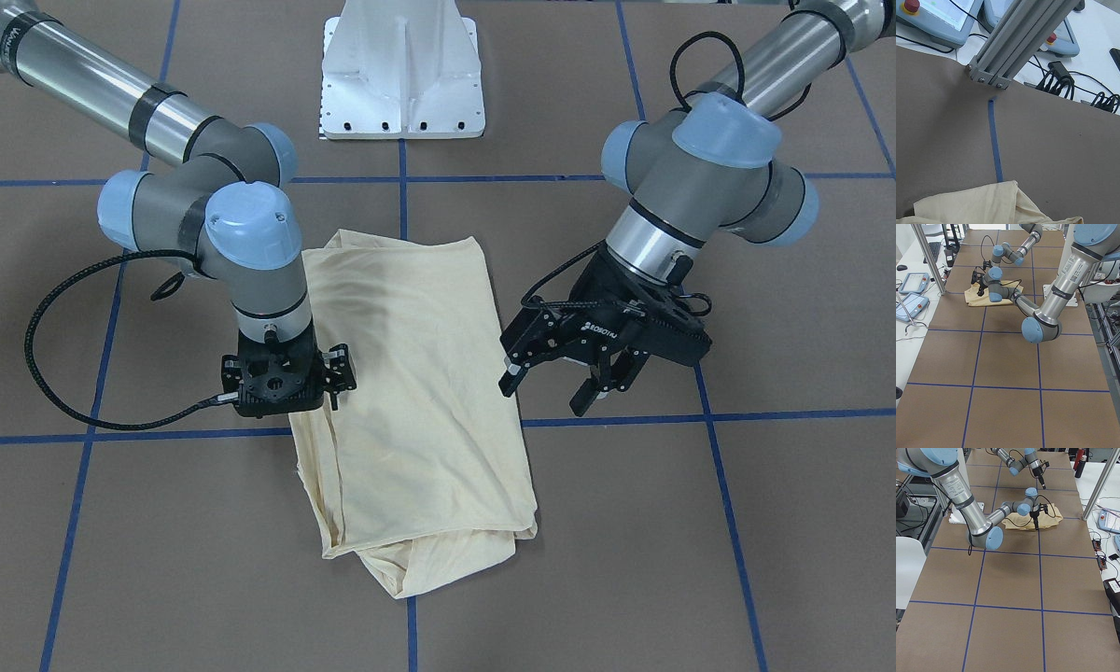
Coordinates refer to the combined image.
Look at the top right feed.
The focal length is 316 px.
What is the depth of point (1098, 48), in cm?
101.9
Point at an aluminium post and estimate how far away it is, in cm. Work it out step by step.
Location: (1021, 32)
Opposite edges: (1004, 13), (1041, 45)
Apparent size = √((1041 − 1004)² + (45 − 13)²) = 49 px
Physical size ≈ 6.5 cm
Depth = focal length × physical size / apparent size = 316 × 6.5 / 49 = 41.9 cm
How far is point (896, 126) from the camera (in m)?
0.381
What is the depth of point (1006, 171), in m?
0.432
